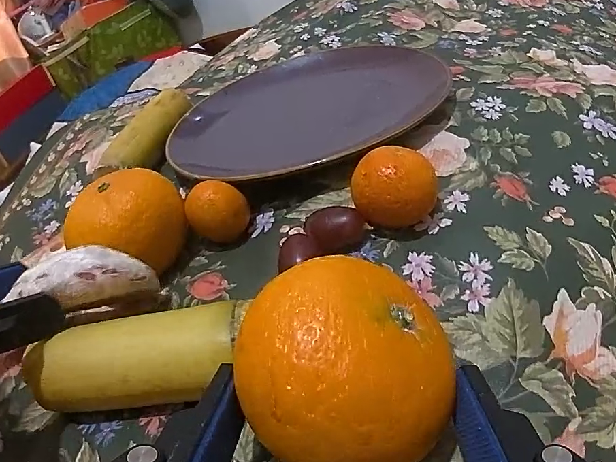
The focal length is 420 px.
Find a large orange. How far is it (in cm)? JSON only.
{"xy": [344, 372], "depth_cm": 9.2}
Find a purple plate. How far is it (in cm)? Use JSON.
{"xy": [322, 108], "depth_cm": 27.7}
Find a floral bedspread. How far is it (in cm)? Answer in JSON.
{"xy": [605, 255], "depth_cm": 15.9}
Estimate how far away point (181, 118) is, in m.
0.29
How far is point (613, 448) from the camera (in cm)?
11.3
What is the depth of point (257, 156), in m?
0.25
